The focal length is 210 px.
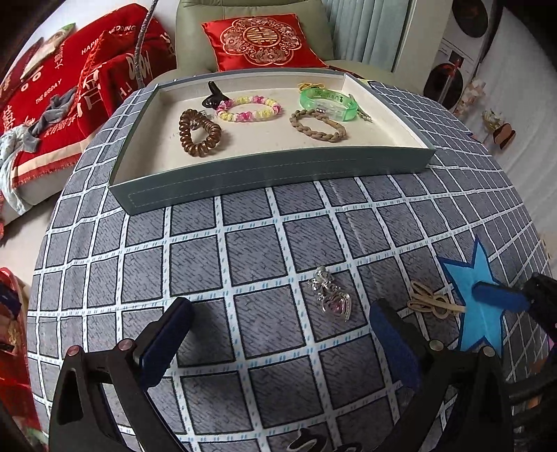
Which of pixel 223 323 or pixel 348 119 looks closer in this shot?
pixel 223 323

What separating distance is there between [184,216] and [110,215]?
0.256 ft

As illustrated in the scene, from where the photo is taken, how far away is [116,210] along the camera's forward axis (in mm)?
144

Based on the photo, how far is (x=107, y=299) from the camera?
0.11 metres

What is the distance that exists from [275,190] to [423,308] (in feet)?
0.46

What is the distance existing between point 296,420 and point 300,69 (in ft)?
1.26

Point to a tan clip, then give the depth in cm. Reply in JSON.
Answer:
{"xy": [433, 301], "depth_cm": 12.0}

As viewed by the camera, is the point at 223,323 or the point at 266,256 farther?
the point at 266,256

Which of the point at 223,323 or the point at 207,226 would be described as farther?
the point at 207,226

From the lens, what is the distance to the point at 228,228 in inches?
5.53

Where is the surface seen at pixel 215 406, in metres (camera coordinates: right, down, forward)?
(-0.035, 0.091, 0.085)

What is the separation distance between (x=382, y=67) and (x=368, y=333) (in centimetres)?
113.5

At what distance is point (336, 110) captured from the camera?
213 mm

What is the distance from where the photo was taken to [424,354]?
0.196ft

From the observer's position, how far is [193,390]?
88 millimetres

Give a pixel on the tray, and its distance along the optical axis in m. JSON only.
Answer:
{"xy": [272, 174], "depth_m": 0.148}

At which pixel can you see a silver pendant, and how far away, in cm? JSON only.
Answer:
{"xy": [331, 294], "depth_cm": 12.0}

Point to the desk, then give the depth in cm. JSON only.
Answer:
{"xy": [244, 250], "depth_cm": 13.3}

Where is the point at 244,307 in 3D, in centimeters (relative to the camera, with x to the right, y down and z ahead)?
(-2.0, 3.9, 11.6)

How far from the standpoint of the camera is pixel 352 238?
14.3 cm

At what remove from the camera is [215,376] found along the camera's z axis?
0.09 metres
